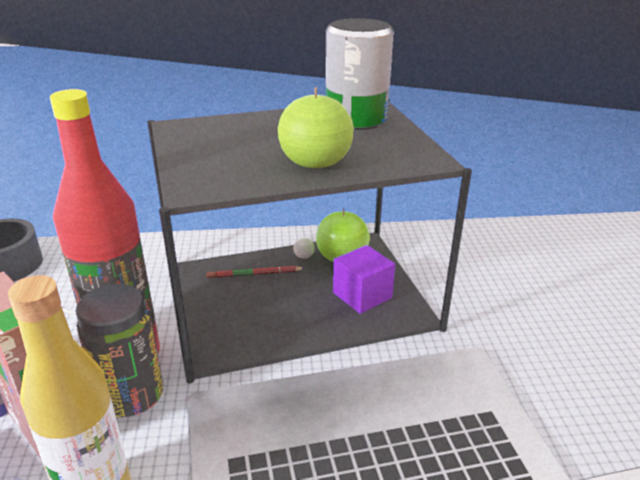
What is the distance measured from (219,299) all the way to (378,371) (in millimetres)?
230

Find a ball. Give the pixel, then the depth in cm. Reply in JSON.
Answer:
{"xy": [304, 248], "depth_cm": 81.1}

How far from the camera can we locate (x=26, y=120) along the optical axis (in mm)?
3383

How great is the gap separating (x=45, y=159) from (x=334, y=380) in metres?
2.748

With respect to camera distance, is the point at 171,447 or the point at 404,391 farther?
the point at 404,391

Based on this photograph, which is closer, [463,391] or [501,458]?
[501,458]

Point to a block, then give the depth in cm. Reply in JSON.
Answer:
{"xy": [363, 278], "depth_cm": 70.2}

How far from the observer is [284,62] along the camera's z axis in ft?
13.494

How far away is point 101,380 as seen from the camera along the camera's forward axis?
45.1 cm

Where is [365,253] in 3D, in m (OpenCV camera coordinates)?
(0.057, 0.017, 0.746)

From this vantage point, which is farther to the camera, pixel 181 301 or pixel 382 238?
pixel 382 238

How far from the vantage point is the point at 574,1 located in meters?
3.382

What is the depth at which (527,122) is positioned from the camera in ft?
11.191

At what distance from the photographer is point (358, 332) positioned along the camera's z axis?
0.700 m

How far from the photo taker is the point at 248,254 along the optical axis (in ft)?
2.748

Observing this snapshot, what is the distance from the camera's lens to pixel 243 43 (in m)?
4.135

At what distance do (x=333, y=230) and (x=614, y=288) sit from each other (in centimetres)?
38.1

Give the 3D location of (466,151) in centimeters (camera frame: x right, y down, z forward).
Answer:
(75.4, -45.6, 306.2)

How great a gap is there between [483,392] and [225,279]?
14.03 inches
